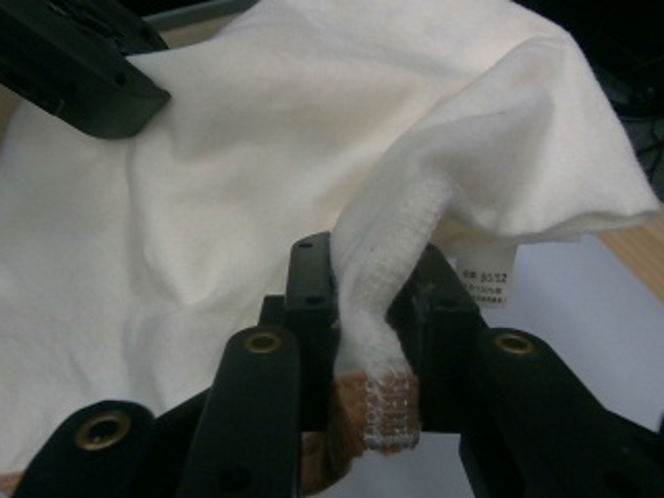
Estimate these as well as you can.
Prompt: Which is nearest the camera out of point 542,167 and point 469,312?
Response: point 469,312

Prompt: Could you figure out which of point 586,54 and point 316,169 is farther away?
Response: point 586,54

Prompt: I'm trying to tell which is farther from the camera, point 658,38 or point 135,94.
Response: point 658,38

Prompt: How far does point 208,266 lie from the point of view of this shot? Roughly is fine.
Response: 9 cm

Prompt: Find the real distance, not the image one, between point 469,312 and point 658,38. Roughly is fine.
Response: 140 cm

